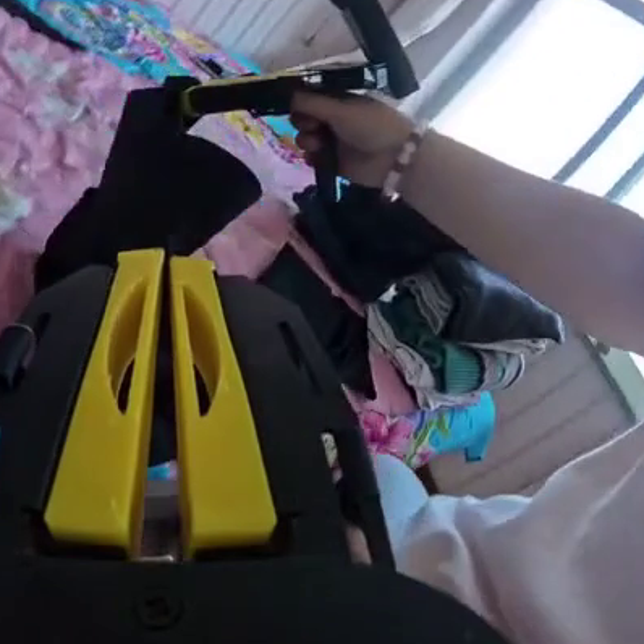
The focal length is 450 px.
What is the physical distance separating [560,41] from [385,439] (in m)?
2.54

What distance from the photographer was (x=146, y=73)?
42.23 inches

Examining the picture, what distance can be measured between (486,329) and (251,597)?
39.66 inches

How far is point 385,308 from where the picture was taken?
1.10 m

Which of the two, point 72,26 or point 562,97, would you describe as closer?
point 72,26

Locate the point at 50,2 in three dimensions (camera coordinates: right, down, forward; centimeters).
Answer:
(-72.8, -92.2, 92.3)

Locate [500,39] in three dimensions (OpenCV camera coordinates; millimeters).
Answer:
(1173, -1565, 2339)

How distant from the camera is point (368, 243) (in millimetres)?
1054

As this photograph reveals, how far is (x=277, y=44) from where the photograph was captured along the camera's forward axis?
2353mm

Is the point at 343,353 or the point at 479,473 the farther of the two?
the point at 479,473

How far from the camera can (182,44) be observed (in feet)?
5.04

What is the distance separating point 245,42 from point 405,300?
78.31 inches

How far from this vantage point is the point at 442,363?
3.228 ft

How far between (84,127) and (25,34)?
333 millimetres

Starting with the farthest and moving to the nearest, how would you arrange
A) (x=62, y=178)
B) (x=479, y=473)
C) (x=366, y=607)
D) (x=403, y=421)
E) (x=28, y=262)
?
1. (x=479, y=473)
2. (x=403, y=421)
3. (x=62, y=178)
4. (x=28, y=262)
5. (x=366, y=607)

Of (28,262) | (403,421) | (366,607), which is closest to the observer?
(366,607)

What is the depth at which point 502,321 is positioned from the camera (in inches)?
39.35

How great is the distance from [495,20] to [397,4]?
0.62 metres

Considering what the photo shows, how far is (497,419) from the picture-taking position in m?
2.04

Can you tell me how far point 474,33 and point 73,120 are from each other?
2.52 metres

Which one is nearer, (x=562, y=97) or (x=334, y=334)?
(x=334, y=334)

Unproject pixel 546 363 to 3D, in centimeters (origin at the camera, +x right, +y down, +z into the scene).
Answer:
(99.0, 20.0, 195.0)

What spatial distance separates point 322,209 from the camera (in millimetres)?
1068
